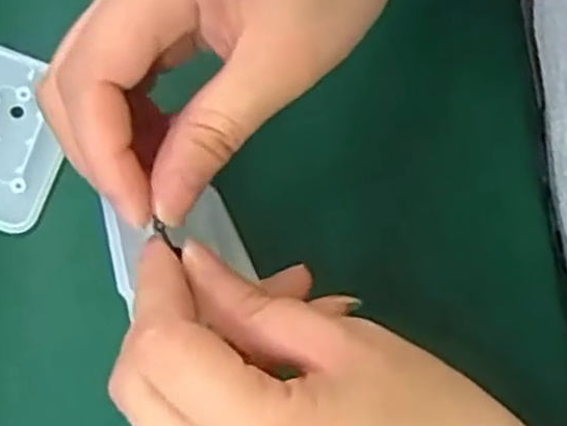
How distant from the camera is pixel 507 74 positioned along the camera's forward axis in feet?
1.061

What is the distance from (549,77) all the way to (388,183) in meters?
0.098

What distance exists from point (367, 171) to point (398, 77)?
0.040m

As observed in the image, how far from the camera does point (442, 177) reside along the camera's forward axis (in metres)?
0.327

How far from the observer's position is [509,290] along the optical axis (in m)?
0.317

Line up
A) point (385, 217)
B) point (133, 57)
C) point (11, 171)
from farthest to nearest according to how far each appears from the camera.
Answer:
1. point (385, 217)
2. point (11, 171)
3. point (133, 57)

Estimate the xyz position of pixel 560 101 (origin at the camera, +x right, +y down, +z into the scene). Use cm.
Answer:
(7.9, -3.2, 23.5)

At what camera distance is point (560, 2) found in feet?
0.782

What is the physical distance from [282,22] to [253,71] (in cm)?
1.6

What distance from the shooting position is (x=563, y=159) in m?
0.231

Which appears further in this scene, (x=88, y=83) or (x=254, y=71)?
(x=254, y=71)

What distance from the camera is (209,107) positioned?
22.8cm

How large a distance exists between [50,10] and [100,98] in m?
0.139

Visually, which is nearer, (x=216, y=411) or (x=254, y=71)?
(x=216, y=411)

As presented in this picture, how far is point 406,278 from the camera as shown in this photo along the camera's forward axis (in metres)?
0.323

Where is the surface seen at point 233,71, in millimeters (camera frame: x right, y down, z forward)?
(-14, -41, 228)

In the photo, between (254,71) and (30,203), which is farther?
(30,203)

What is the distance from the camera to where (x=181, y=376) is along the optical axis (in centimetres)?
19.0

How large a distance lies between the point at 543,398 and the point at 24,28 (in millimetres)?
249

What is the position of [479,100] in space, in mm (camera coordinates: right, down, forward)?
(78, -45, 326)

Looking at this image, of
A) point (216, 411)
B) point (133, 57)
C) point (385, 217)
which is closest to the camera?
point (216, 411)

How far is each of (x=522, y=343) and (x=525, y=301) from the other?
0.054 ft

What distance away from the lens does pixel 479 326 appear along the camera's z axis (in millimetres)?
314
